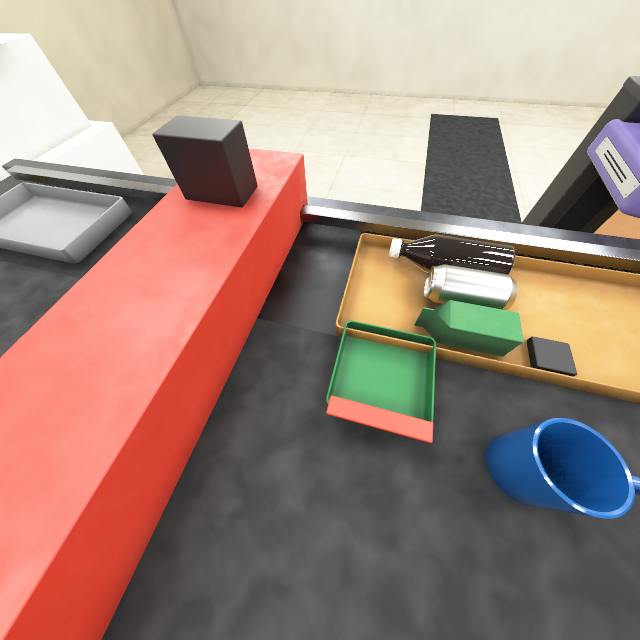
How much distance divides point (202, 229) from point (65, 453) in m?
0.284

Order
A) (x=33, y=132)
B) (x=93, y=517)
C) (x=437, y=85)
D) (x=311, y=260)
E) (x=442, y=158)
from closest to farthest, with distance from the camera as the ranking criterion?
(x=93, y=517)
(x=311, y=260)
(x=33, y=132)
(x=442, y=158)
(x=437, y=85)

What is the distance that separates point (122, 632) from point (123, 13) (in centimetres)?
451.5

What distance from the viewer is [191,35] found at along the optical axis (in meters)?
3.235

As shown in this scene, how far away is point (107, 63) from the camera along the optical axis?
2528mm

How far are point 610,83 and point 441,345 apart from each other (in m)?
4.432

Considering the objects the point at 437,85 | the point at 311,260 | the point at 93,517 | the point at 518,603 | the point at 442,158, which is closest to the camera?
the point at 93,517

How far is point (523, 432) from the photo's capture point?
0.254 m

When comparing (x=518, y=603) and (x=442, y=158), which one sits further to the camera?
(x=442, y=158)

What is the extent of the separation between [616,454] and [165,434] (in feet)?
1.382

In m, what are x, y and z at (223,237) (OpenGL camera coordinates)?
(-0.132, 0.113, -0.346)

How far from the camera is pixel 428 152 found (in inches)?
93.88

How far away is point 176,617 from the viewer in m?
0.241

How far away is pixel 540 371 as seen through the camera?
1.088 ft

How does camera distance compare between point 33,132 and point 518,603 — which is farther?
point 33,132

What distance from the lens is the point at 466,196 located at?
1.994 m

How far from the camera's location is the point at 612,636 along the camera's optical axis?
0.741ft

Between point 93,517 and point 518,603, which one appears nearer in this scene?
point 93,517

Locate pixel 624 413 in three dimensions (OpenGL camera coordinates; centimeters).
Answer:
(39.1, -12.0, -32.4)

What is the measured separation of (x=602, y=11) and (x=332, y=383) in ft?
14.336

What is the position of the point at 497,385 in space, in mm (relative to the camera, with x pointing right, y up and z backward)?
(245, -90, -349)

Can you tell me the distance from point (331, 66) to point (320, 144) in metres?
1.471

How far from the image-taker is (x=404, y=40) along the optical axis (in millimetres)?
2787
